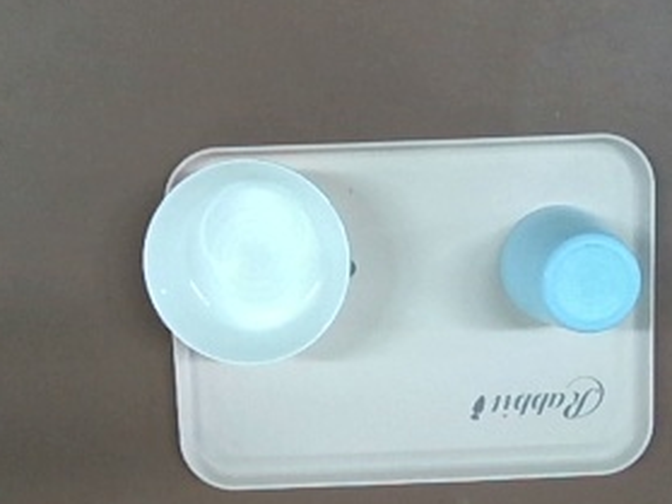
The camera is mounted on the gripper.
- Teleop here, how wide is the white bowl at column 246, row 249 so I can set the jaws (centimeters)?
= 11.8
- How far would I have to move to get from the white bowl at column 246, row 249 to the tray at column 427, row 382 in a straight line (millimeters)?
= 145
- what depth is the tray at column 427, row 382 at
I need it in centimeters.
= 60.4
